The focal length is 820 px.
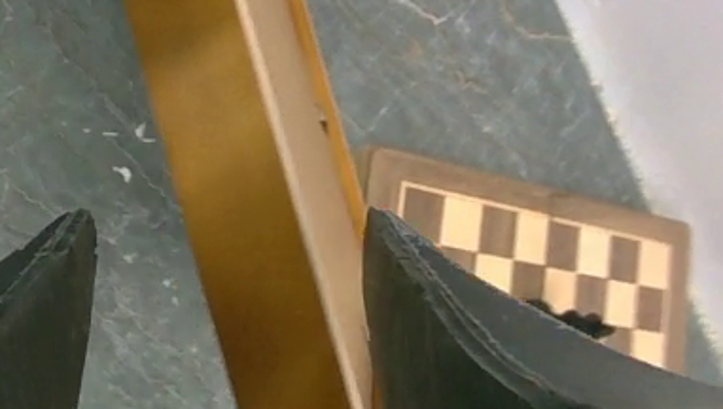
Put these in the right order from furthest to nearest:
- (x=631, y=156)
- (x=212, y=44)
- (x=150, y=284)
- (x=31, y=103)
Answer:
1. (x=631, y=156)
2. (x=150, y=284)
3. (x=31, y=103)
4. (x=212, y=44)

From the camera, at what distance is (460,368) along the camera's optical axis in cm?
8.8

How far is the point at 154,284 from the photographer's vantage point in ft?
1.451

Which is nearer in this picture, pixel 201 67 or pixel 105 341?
pixel 201 67

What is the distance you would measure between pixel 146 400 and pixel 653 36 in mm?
422

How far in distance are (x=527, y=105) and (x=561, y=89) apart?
0.116 feet

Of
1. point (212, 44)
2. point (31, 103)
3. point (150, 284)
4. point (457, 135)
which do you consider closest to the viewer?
point (212, 44)

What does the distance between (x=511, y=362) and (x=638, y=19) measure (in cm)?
56.7

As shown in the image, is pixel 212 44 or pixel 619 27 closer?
pixel 212 44

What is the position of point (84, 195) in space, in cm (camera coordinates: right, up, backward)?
(-14.8, 0.4, -42.1)

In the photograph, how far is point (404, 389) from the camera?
0.117 m

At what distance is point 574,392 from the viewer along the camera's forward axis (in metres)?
0.073

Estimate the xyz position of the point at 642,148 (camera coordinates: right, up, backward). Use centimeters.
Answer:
(20.8, 4.4, -65.4)

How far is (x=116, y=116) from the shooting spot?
0.431 m

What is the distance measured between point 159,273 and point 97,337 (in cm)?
4.8

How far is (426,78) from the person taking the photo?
0.550m

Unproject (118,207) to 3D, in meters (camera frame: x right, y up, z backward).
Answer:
(-0.132, -0.002, -0.431)

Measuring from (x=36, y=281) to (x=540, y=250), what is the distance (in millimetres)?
488

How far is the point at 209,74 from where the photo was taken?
0.147 m

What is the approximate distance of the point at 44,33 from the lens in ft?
1.342

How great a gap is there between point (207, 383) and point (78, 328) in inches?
13.51

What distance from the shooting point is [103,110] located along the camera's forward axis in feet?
1.399

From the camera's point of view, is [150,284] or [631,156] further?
[631,156]
